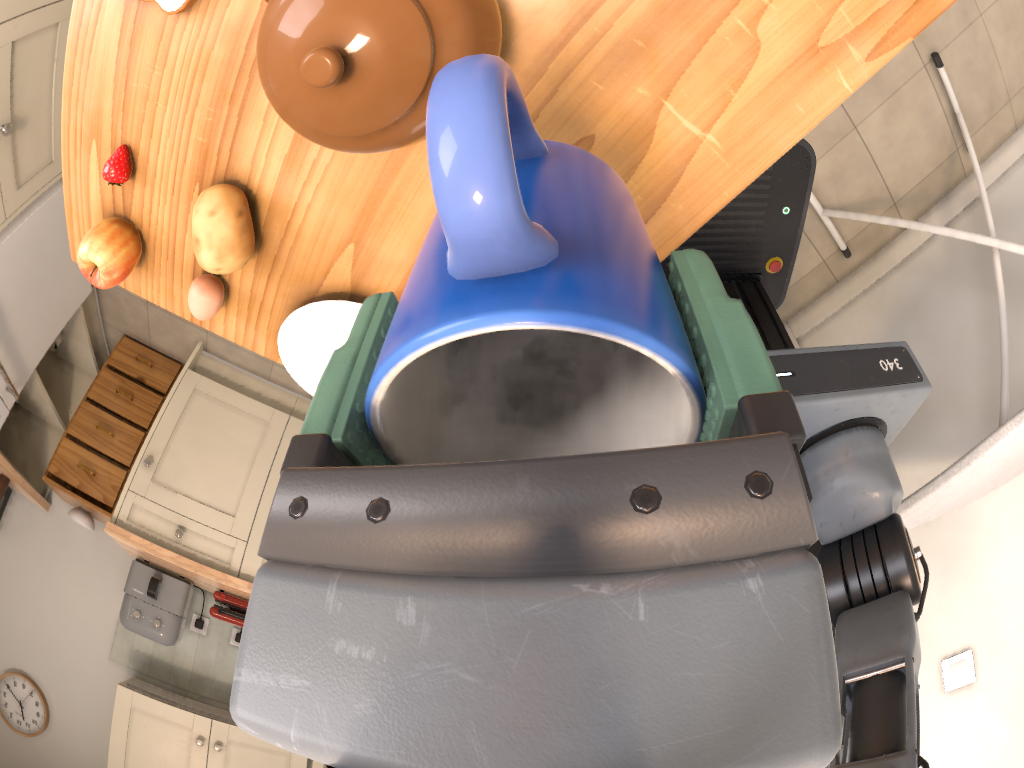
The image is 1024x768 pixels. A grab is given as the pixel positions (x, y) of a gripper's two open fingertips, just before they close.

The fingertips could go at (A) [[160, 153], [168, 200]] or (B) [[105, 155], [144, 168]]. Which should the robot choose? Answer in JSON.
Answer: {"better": "B", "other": "misses"}

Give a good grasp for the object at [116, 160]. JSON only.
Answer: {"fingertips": [[115, 130], [131, 192]]}

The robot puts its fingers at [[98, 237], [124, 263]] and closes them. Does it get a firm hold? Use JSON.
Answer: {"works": false, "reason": "too_narrow"}

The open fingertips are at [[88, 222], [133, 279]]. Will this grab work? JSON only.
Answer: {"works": true}

